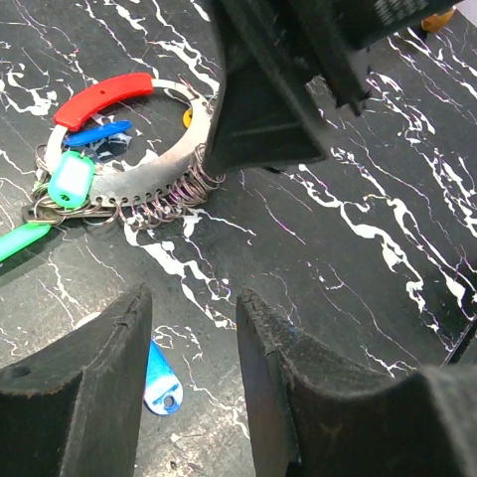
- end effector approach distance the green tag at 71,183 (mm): 106
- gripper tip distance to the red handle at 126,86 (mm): 205
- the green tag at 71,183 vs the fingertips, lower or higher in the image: higher
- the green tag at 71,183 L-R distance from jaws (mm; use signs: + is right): -73
